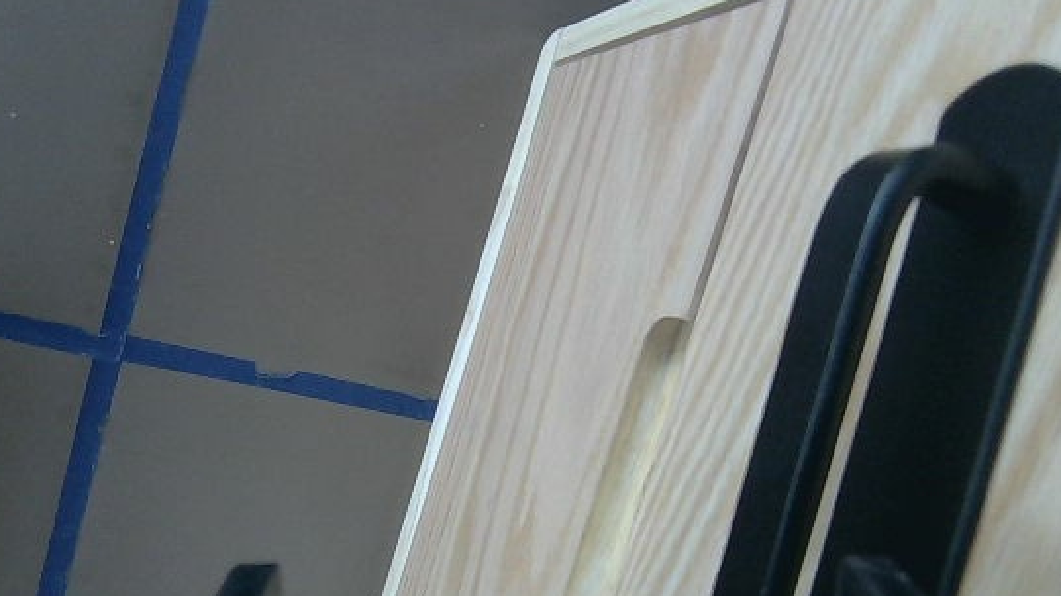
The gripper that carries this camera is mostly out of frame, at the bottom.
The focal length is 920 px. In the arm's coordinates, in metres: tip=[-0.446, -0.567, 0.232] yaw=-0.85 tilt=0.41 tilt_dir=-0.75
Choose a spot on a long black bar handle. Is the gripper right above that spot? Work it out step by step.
Long black bar handle: at (818, 471)
Where the gripper would land: (307, 379)
Offset right in the image: about 0.039 m
Offset up in the image: about 0.022 m (measured in the arm's xy plane; from this camera angle, the point appears below the landing spot)
Image right, in the arm's axes = (cos(yaw), sin(yaw)) = (cos(-0.85), sin(-0.85)) = (0.660, -0.751)
Image up, in the arm's axes = (-sin(yaw), cos(yaw)) = (0.751, 0.660)
Move = offset right * image right + offset up * image up = 0.039 * (0.660, -0.751) + 0.022 * (0.751, 0.660) = (0.042, -0.015) m
New position = tip + move = (-0.446, -0.567) + (0.042, -0.015) = (-0.404, -0.582) m
Distance to move = sqrt(0.042^2 + (-0.015)^2) = 0.045 m
Lined up (within 0.02 m)? 0.045 >= 0.02, so no
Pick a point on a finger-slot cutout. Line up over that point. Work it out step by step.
Finger-slot cutout: at (622, 528)
Where the gripper would land: (307, 379)
Offset right in the image: about 0.060 m
Offset up in the image: about -0.024 m
Image right, in the arm's axes = (cos(yaw), sin(yaw)) = (cos(-0.85), sin(-0.85)) = (0.660, -0.751)
Image up, in the arm's axes = (-sin(yaw), cos(yaw)) = (0.751, 0.660)
Move = offset right * image right + offset up * image up = 0.060 * (0.660, -0.751) + (-0.024) * (0.751, 0.660) = (0.022, -0.061) m
New position = tip + move = (-0.446, -0.567) + (0.022, -0.061) = (-0.424, -0.628) m
Distance to move = sqrt(0.022^2 + (-0.061)^2) = 0.065 m
Lined up to begin with (within 0.02 m)? 0.065 >= 0.02, so no
